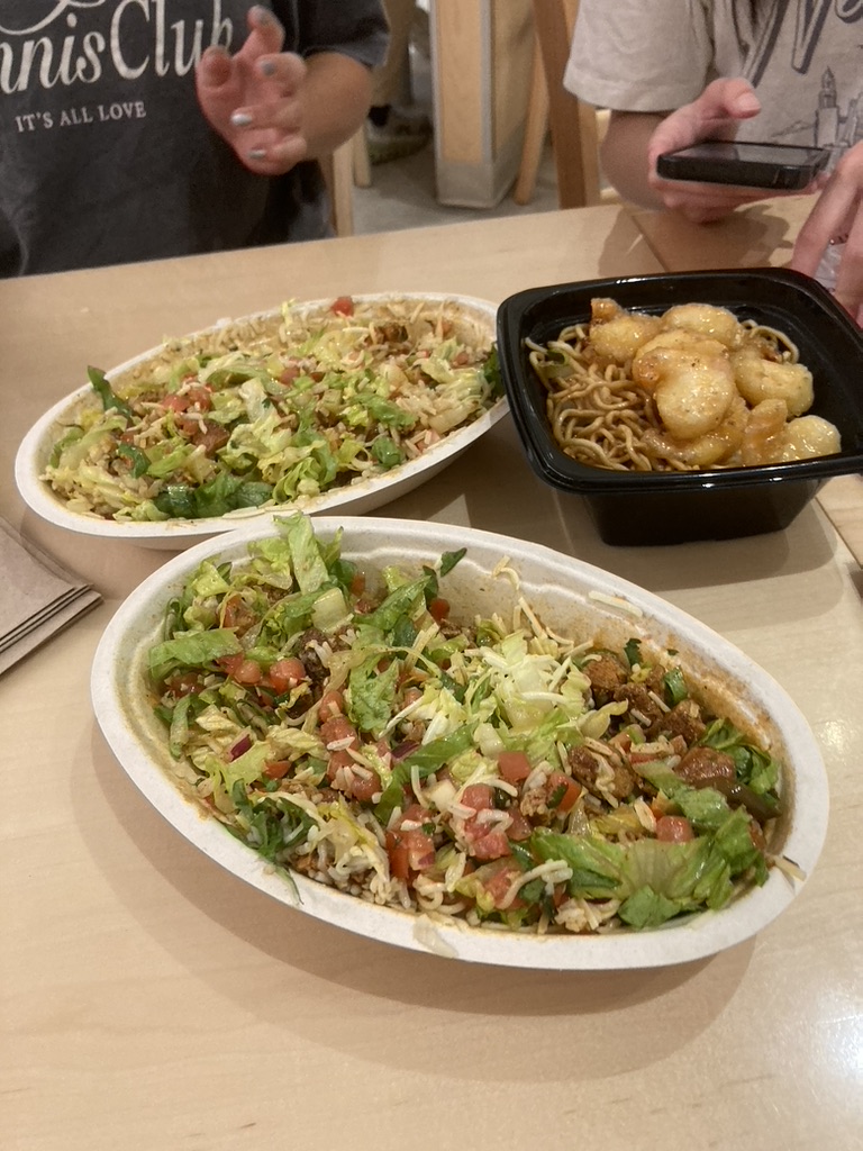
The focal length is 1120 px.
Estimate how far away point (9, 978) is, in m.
0.579
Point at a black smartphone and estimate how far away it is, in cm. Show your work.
Position in the image: (744, 163)
Opposite edges: (656, 161), (824, 163)
Size in pixels = √((824 - 656)² + (163 - 161)²) = 168 px
Physical size ≈ 12.5 cm
Depth = focal length × physical size / size in pixels = 1120 × 12.5 / 168 = 83.3 cm
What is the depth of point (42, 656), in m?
0.707
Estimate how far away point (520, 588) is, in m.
0.663
